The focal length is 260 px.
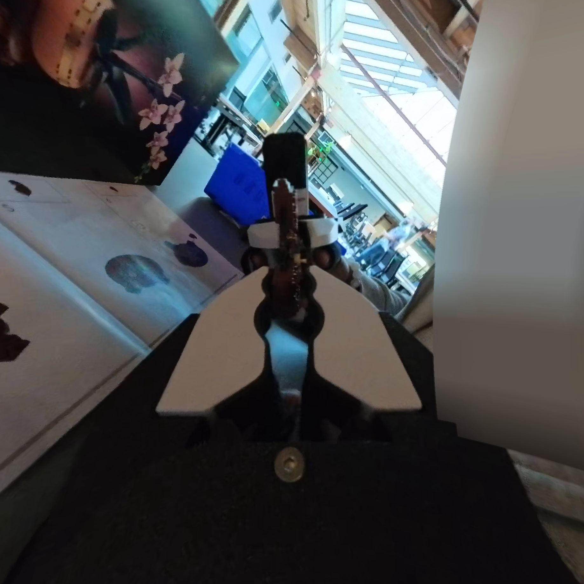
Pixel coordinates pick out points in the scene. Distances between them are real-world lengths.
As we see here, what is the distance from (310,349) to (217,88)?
1.170ft

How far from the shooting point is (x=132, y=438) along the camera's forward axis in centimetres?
5.9

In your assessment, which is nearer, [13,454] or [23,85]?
[13,454]

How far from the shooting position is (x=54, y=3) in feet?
0.466

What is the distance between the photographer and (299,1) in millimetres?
4683

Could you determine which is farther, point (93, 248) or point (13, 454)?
point (93, 248)

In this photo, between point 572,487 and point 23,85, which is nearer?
point 572,487

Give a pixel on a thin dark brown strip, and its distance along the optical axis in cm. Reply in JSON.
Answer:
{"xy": [283, 246], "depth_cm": 13.4}

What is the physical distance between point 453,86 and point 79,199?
4.537 meters

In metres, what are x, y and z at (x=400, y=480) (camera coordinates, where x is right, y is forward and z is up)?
(0.020, 0.048, -0.035)

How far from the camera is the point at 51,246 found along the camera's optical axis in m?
0.176

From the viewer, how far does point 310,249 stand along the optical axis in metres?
0.187

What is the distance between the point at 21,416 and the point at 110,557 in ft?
0.368

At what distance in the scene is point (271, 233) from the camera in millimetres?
163

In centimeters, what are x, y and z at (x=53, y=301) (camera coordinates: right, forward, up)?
(-13.7, 14.6, -0.5)

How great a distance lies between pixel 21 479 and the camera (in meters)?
0.100

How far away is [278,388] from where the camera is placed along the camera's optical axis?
24.7 centimetres
